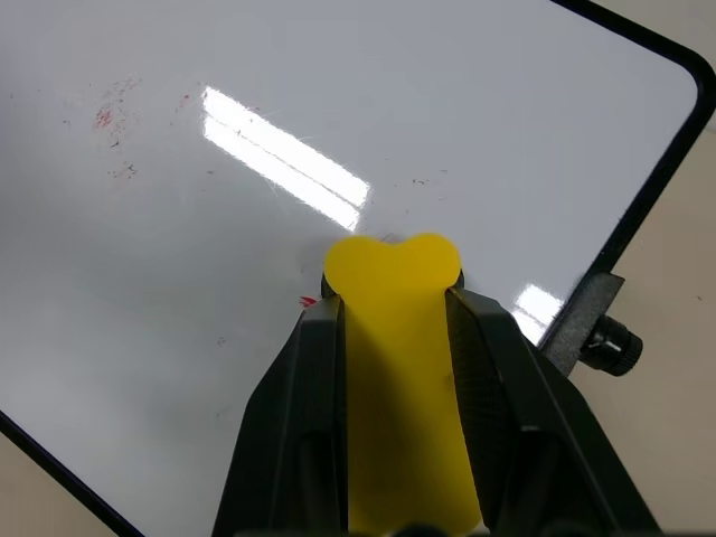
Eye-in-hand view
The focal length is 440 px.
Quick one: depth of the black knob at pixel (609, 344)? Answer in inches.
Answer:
4.5 in
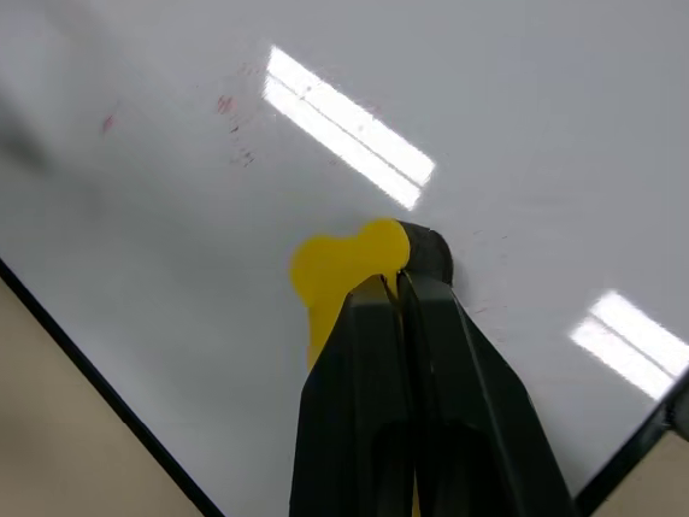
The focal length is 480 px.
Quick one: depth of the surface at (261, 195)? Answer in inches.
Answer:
6.3 in
